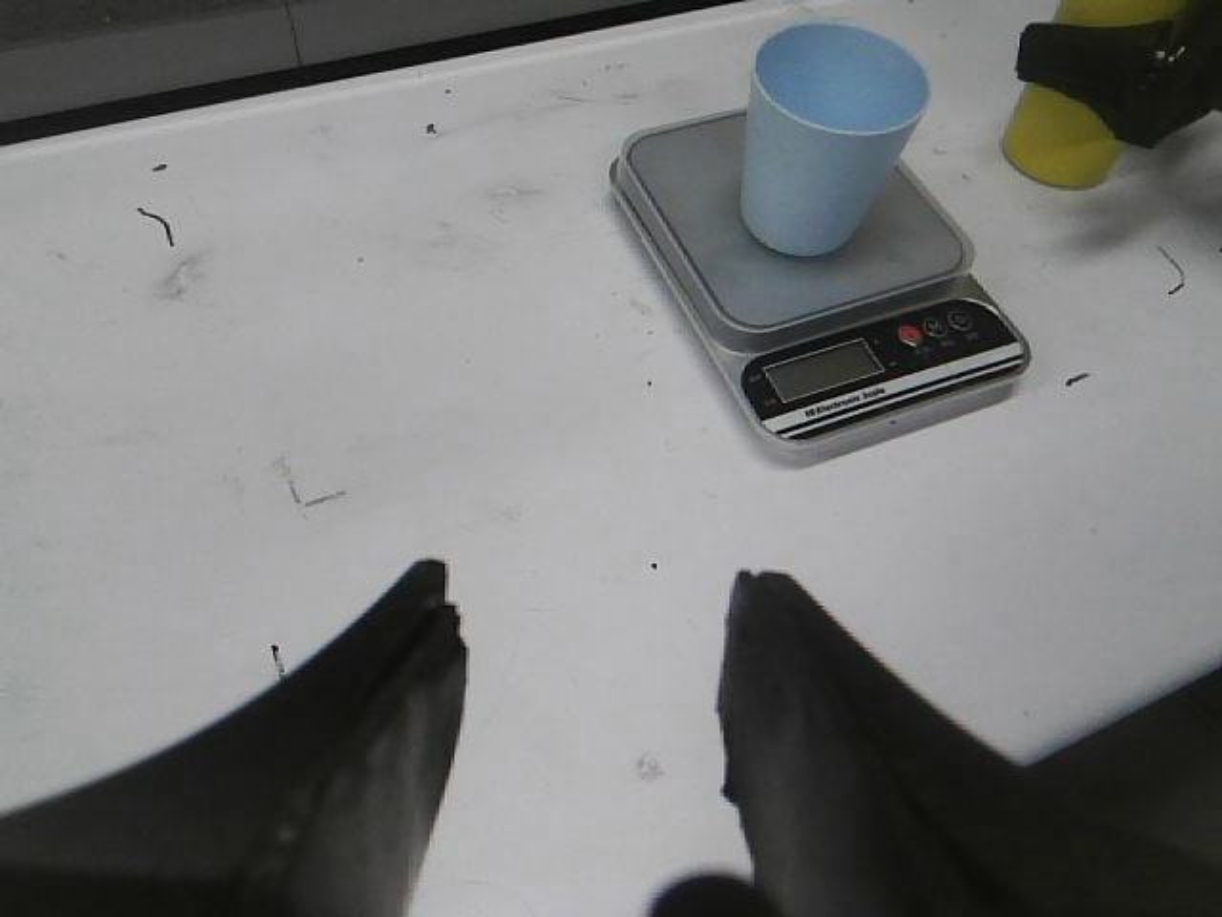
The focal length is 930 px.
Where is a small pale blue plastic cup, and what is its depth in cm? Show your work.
Position in the image: (837, 104)
Endpoints: (749, 103), (891, 174)
Span in pixels = √((891 − 749)² + (174 − 103)²) = 159 px
Real span ≈ 7.0 cm
Depth = focal length × real span / span in pixels = 930 × 7.0 / 159 = 40.9 cm
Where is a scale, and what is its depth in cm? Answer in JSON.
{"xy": [867, 342], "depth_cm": 44.2}
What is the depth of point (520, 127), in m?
0.551
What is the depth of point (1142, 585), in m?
0.402
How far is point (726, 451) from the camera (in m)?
0.427
